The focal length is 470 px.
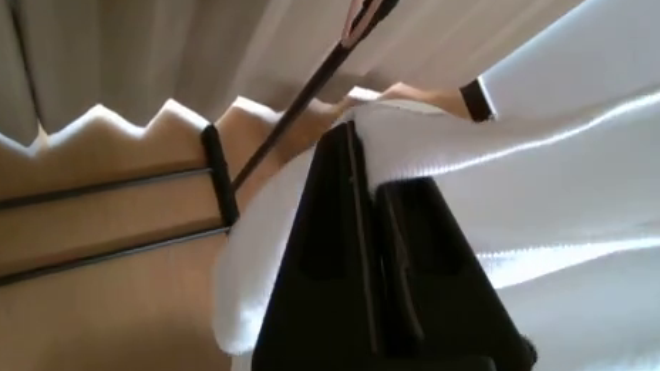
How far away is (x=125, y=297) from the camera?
40.97 inches

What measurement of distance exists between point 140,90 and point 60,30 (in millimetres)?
265

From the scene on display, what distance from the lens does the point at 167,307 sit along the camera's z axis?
1068mm

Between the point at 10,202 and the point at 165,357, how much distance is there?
0.481m

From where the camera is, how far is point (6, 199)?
1004 mm

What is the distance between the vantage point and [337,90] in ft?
4.178

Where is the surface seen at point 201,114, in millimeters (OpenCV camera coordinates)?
(-335, -186, 1189)

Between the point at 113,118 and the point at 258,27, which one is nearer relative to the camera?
the point at 258,27

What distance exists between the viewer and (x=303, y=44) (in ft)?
3.269

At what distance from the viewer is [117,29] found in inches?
31.34

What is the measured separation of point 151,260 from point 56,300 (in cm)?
20.5

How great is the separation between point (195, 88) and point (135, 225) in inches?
14.03

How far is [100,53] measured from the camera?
85.8cm

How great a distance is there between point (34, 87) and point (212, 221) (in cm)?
50.3

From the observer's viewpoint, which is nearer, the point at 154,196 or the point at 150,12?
the point at 150,12

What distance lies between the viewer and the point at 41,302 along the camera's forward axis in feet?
3.188

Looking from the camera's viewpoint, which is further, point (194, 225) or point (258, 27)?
point (194, 225)

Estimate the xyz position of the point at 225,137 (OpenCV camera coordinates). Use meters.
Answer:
(-0.290, -0.135, 1.271)

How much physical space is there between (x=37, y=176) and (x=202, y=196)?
1.232ft

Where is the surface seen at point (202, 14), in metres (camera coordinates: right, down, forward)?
(-0.231, -0.309, 0.817)

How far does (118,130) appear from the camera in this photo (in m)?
1.170
